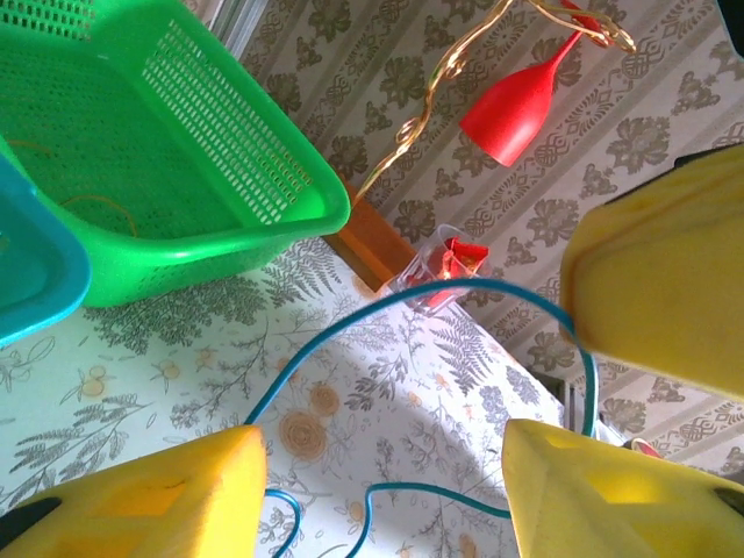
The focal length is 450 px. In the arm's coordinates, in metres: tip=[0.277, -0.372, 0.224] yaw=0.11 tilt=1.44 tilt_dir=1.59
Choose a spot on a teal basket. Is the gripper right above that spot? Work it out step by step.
Teal basket: pixel (44, 267)
Where the gripper would land: (384, 445)
Gap right in the picture ~ -0.105 m
Gap up in the picture ~ 0.101 m
Picture right, in the arm's axes = (cos(yaw), sin(yaw)) = (cos(0.11), sin(0.11)) = (0.994, 0.110)
Picture up, in the arm's axes = (-sin(yaw), cos(yaw)) = (-0.110, 0.994)
Move = gap right * picture right + gap up * picture up = -0.105 * (0.994, 0.110) + 0.101 * (-0.110, 0.994) = (-0.115, 0.089) m
New position = tip + move = (0.277, -0.372) + (-0.115, 0.089) = (0.162, -0.283) m
Length of the move = sqrt((-0.115)**2 + 0.089**2) = 0.145 m
Lined up (within 0.02 m)? 0.145 >= 0.02, so no
